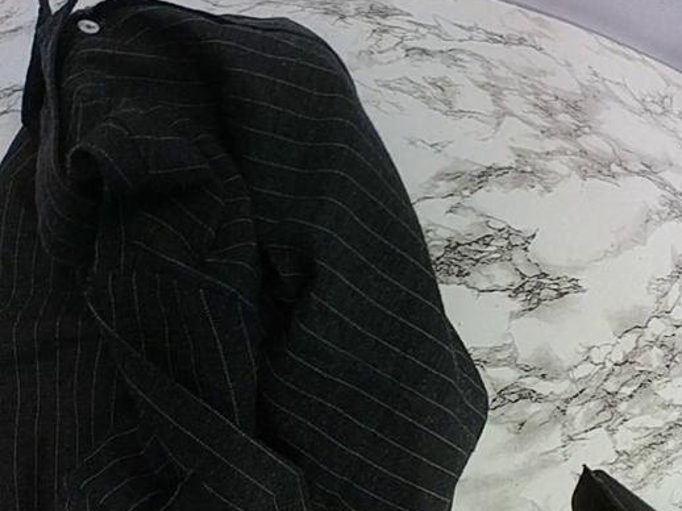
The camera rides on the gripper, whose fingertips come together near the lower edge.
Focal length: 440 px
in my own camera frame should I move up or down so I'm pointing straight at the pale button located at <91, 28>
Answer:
Up.
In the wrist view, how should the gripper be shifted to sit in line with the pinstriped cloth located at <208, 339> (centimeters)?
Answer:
6 cm to the left, 1 cm up.
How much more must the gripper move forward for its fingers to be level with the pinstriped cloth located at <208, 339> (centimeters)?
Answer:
Roughly 6 cm.
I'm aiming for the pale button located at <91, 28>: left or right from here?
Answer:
Left.
